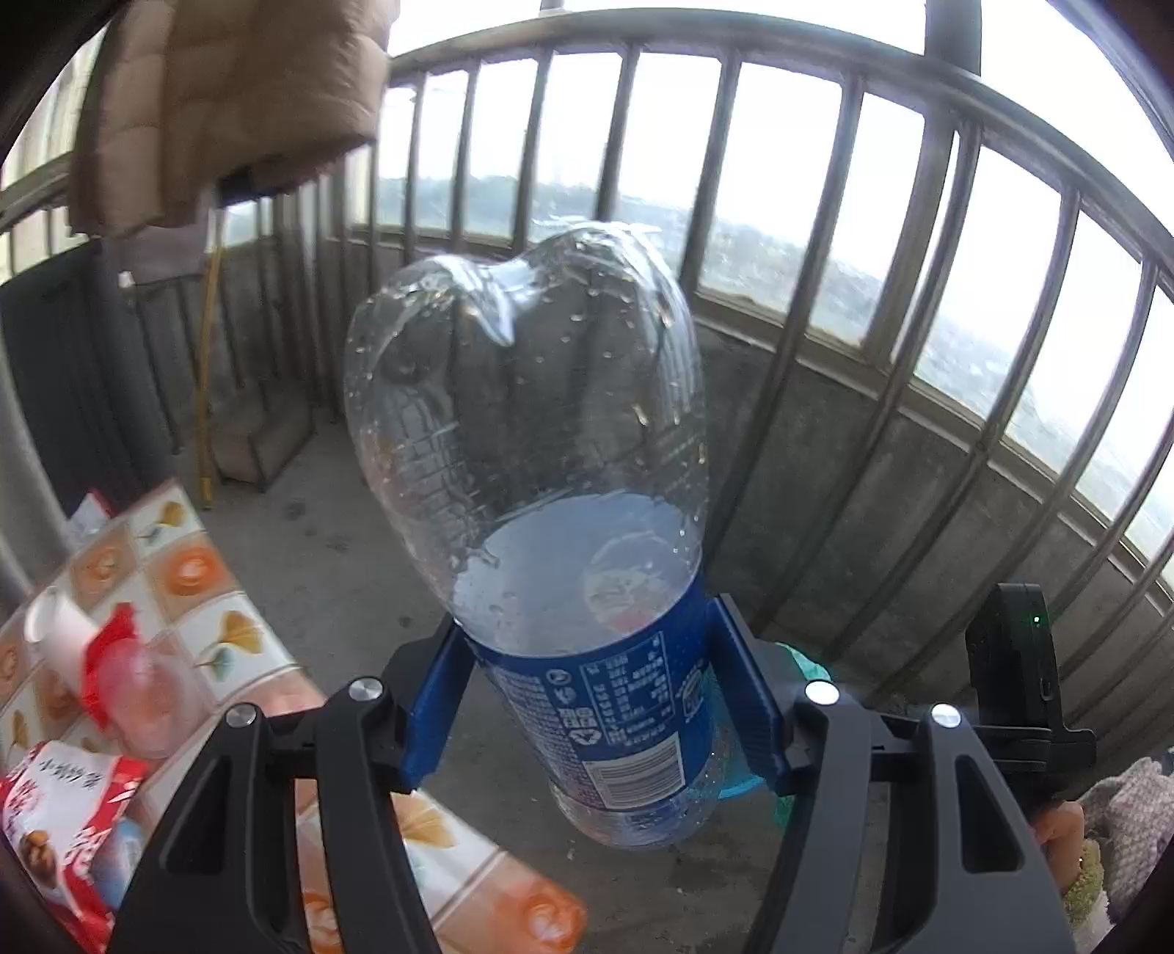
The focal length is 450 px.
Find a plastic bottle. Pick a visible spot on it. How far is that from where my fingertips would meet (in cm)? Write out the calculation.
Where the fingertips would meet: at (584, 611), depth ~ 13.1 cm
Plastic bottle: at (543, 470), depth ~ 7.3 cm
Forward = object depth - fingertip depth = 7.3 - 13.1 = -5.8 cm
Right of the fingertips ~ -0.7 cm
Down from the fingertips ~ -3.8 cm
Distance = sqrt(forward**2 + right**2 + down**2) = sqrt((-5.8)**2 + (-0.7)**2 + (-3.8)**2) = 7.0 cm
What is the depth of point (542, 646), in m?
0.079
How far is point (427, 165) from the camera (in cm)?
64.8
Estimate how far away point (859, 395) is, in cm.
56.3
